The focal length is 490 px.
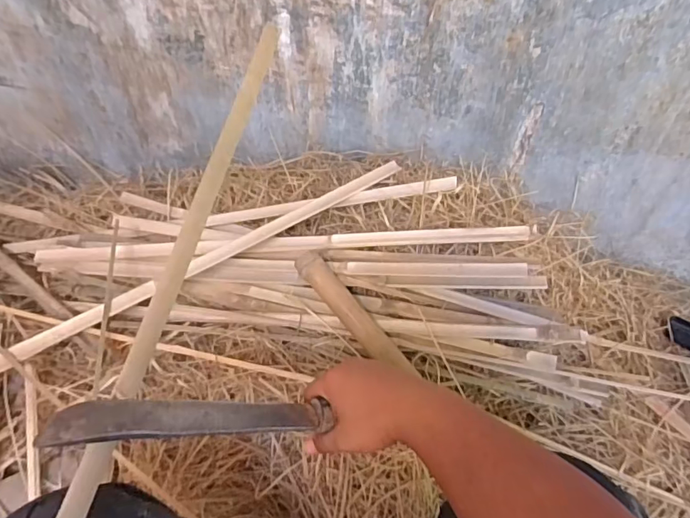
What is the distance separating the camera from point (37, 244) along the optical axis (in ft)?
3.353

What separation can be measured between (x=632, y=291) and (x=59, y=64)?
1138mm

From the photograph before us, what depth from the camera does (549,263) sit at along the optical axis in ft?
2.830

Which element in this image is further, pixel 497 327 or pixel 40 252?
pixel 40 252

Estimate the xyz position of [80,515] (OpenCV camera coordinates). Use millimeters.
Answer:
(-193, 189, 375)

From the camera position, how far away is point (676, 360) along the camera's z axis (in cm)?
85.7

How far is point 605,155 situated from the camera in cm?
80.9

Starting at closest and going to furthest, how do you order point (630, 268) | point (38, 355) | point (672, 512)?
point (672, 512)
point (38, 355)
point (630, 268)

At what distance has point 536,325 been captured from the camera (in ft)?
2.502

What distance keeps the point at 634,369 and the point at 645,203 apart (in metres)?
0.306

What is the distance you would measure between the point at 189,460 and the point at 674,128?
92.3 centimetres

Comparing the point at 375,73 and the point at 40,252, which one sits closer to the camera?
the point at 375,73

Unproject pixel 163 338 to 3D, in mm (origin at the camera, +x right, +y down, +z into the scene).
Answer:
(-305, 136, 856)

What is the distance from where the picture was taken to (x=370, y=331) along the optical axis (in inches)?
30.53

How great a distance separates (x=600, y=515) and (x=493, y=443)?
0.080m

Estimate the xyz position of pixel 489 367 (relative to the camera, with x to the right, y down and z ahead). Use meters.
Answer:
(0.234, 0.174, 0.773)

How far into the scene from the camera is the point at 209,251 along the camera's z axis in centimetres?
85.1

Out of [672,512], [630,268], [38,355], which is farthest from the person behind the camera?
[630,268]

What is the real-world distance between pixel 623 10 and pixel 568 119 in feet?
0.585

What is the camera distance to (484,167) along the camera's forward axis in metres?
0.874

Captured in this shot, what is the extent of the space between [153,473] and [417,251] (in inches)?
21.52

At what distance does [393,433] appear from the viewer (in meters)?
0.407
